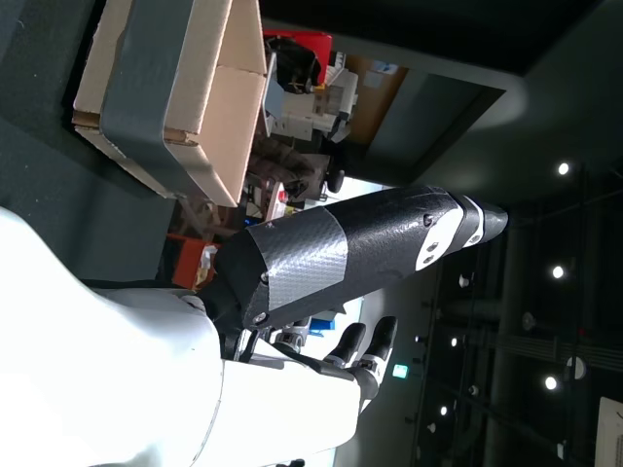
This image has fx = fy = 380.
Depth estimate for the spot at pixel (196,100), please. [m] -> 0.28 m.
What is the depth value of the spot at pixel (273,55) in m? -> 2.00 m.
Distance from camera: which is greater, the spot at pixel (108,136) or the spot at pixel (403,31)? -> The spot at pixel (403,31).
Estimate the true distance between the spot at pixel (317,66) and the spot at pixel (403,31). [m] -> 1.47 m.
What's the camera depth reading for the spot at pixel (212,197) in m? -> 0.47 m.
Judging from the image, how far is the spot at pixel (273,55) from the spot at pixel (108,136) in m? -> 1.91 m.
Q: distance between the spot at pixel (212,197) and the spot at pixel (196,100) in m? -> 0.20 m.
